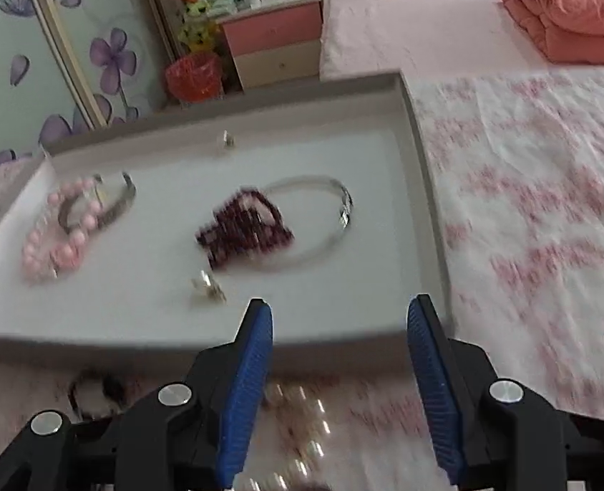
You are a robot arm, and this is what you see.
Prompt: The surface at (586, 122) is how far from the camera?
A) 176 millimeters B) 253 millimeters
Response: B) 253 millimeters

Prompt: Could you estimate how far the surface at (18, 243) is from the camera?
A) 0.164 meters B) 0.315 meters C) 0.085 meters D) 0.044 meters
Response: B) 0.315 meters

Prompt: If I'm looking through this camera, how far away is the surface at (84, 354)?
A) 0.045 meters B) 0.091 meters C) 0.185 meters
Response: C) 0.185 meters

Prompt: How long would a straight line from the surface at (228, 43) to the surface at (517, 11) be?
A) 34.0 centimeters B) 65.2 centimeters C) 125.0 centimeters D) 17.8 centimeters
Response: C) 125.0 centimeters

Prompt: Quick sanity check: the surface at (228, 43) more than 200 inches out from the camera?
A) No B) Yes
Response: A) No

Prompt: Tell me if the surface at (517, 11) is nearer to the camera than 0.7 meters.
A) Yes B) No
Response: B) No

